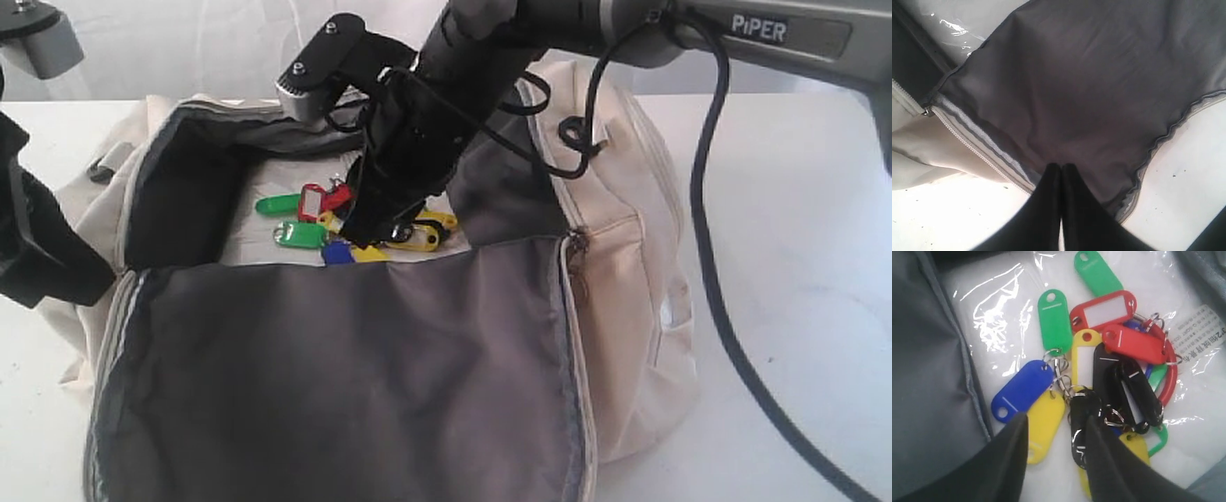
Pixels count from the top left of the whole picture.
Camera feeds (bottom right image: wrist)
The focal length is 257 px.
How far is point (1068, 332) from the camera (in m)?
0.17
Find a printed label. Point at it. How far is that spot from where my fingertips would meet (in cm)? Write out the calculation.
Where the fingertips would meet: at (1057, 433), depth: about 12.0 cm
Printed label: at (1205, 329), depth: about 17.9 cm
Forward = object depth - fingertip depth = 17.9 - 12.0 = 5.9 cm
Right of the fingertips: about 10.2 cm
Down from the fingertips: about -5.6 cm
Distance = sqrt(forward^2 + right^2 + down^2) = sqrt(5.9^2 + 10.2^2 + (-5.6)^2) = 13.0 cm
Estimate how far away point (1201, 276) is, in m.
0.17
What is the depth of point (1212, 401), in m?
0.18
